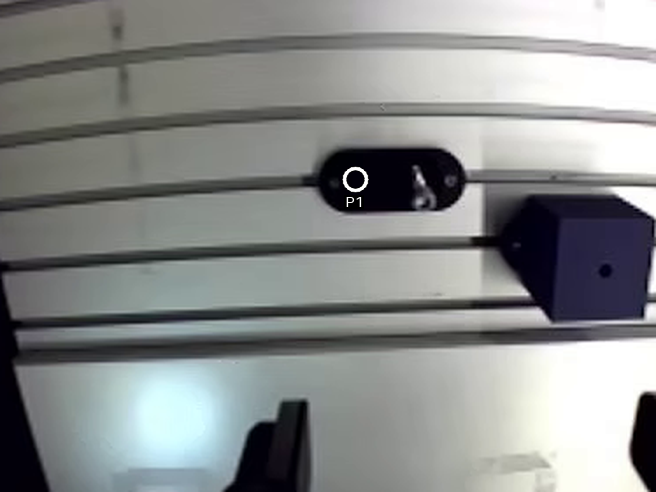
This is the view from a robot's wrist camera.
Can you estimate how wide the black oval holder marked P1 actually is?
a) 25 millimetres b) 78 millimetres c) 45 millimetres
c
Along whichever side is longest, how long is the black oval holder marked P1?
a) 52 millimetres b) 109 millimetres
b
